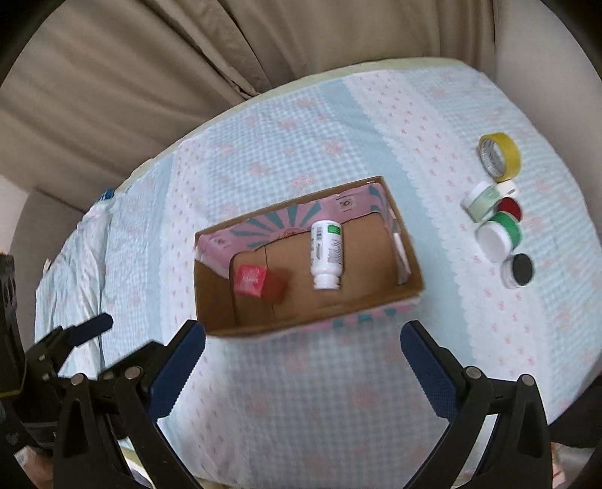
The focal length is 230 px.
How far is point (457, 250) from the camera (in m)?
0.327
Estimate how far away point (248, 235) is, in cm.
38.1
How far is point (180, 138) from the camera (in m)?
0.688
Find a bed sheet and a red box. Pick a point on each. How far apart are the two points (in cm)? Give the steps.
Bed sheet: pixel (301, 408), depth ≈ 31.9 cm
Red box: pixel (254, 281), depth ≈ 30.0 cm
Difference across the image ≈ 22.6 cm
Depth difference = 31.9 - 30.0 = 1.9 cm
Straight-line distance = √(difference across the image² + depth difference²) = √(22.6² + 1.9²) = 22.7 cm
